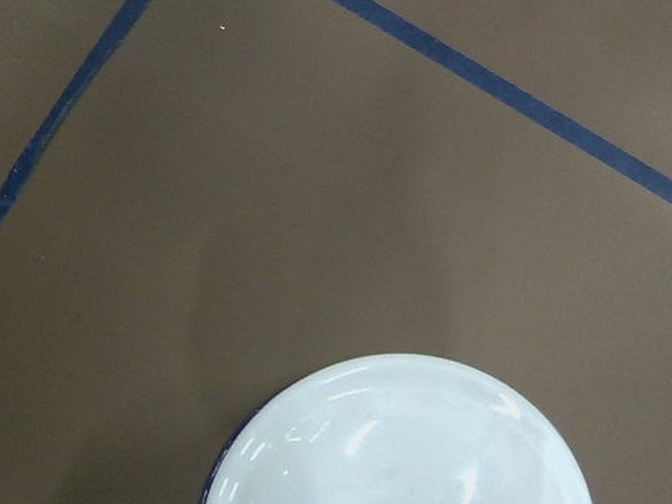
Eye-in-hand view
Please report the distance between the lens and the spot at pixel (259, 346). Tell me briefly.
That's 28.9 centimeters.
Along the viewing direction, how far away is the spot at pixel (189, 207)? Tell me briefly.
It's 29.5 centimeters away.
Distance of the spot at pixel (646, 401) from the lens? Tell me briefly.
The depth is 28.2 centimeters.
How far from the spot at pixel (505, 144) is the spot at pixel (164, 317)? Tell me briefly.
About 17.2 centimeters, straight-line.
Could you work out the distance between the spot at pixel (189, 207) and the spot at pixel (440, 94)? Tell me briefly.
Somewhere around 12.5 centimeters.
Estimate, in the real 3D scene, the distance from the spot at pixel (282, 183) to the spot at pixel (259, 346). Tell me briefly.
The distance is about 7.4 centimeters.
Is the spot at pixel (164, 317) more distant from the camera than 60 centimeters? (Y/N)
N
